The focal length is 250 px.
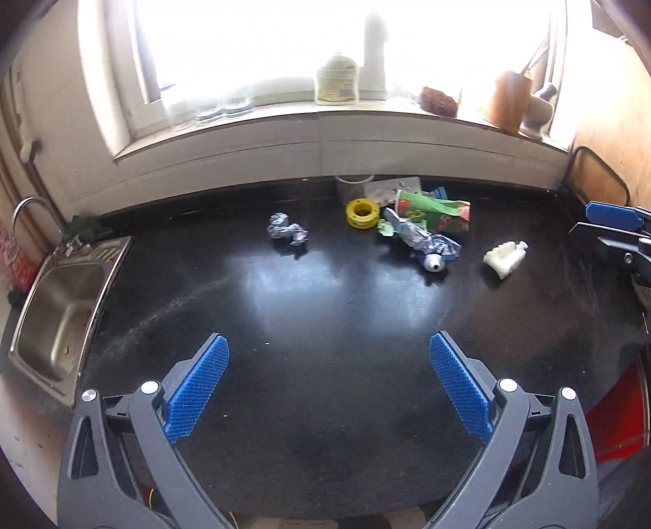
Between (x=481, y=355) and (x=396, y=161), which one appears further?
(x=396, y=161)

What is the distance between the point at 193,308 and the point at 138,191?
13.36 inches

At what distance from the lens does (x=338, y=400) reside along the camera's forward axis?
24.9 cm

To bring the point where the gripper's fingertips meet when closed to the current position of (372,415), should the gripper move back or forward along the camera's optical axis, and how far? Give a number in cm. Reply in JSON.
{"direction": "forward", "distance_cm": 10.6}

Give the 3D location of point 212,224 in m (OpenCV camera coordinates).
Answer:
(-0.220, -0.078, 0.449)

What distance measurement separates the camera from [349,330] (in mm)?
306

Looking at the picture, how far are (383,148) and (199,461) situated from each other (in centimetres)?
56.2

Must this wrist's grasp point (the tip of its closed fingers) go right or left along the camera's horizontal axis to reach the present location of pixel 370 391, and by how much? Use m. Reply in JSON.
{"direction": "right", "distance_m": 0.051}

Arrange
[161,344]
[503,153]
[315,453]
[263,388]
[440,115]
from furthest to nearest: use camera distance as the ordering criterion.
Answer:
[503,153]
[440,115]
[161,344]
[263,388]
[315,453]

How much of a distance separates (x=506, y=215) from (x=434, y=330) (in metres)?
0.371

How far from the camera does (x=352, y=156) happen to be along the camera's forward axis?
437 millimetres

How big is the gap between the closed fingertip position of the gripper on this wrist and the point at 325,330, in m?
0.183

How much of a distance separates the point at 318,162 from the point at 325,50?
0.219 metres

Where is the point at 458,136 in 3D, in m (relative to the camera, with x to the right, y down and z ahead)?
(0.262, -0.255, 0.397)

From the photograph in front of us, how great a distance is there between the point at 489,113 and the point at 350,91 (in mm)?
303

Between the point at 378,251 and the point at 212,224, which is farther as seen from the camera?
the point at 212,224

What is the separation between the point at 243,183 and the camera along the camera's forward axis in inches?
18.24

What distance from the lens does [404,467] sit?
0.192 metres

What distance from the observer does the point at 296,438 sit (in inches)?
8.71

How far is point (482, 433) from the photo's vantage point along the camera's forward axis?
0.183ft

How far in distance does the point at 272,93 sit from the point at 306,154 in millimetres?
151

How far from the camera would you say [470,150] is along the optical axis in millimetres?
419

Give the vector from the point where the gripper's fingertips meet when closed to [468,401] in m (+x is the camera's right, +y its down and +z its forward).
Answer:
(0.052, 0.015, -0.061)

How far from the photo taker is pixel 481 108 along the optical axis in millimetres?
395

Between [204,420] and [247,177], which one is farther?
[247,177]

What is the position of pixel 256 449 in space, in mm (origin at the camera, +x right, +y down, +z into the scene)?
(-76, 201, 210)

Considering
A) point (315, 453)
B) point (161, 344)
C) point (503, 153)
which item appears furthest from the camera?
point (503, 153)
